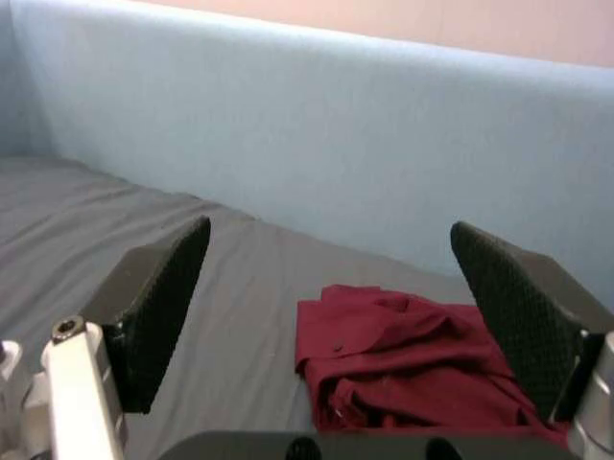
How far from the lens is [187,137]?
2.763 ft

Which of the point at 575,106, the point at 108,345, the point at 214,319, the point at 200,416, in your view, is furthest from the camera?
the point at 575,106

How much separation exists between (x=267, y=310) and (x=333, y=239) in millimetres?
336

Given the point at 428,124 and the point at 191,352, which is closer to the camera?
the point at 191,352

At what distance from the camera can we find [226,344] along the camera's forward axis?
1.445 feet

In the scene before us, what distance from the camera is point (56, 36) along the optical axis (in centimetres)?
86.9

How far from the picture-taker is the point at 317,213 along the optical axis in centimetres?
79.9

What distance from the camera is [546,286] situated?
0.085m

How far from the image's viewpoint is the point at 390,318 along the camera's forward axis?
0.406 m

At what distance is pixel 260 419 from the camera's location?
36.5 cm

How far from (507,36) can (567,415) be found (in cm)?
83.7

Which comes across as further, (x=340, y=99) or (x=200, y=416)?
(x=340, y=99)

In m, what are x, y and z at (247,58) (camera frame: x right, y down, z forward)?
(-0.138, -0.310, 0.748)

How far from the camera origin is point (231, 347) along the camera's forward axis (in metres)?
0.438

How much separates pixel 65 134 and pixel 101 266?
0.652 m

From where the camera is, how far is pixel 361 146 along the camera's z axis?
2.394 ft

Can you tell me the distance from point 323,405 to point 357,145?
1.592 ft

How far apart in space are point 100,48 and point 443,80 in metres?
0.880

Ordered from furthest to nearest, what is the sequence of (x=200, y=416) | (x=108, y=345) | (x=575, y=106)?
(x=575, y=106)
(x=200, y=416)
(x=108, y=345)

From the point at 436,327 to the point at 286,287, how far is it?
0.258m

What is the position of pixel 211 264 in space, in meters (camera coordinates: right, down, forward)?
(-0.173, 0.048, 0.580)

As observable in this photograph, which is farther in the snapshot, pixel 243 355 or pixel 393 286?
pixel 393 286

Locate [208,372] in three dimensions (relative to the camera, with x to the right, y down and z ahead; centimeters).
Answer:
(-12.4, 13.7, 40.1)
